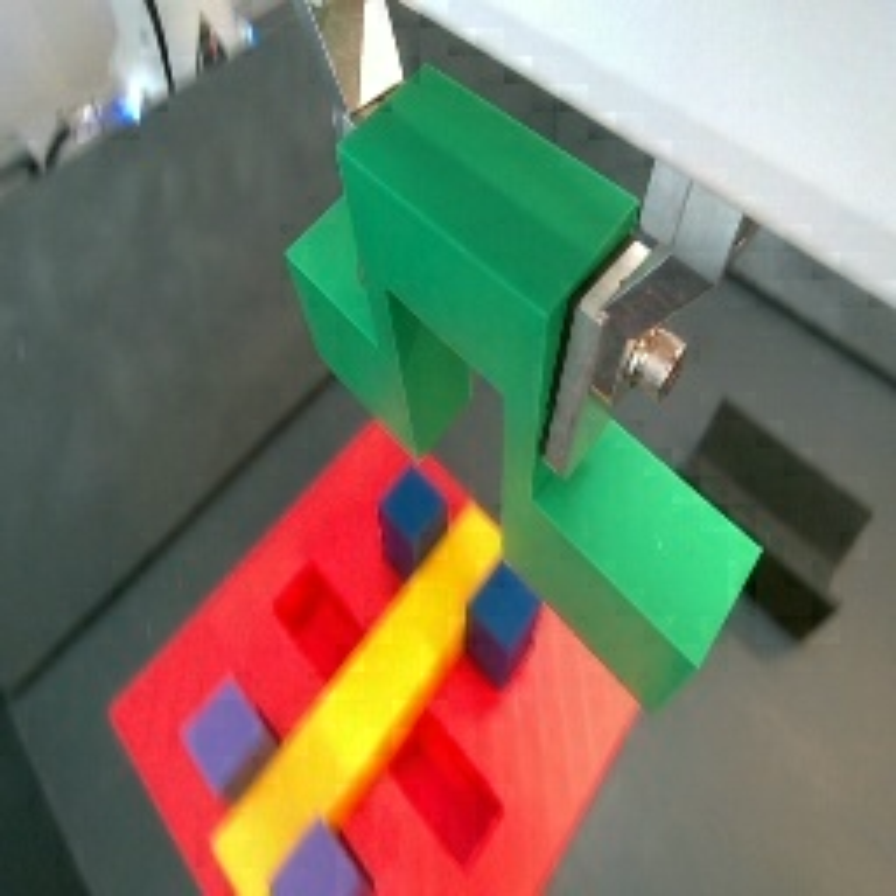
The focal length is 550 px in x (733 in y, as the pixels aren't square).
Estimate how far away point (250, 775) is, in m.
0.277
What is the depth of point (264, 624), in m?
0.347
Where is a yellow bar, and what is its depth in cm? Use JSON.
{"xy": [365, 701], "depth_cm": 29.8}
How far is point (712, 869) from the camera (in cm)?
33.2
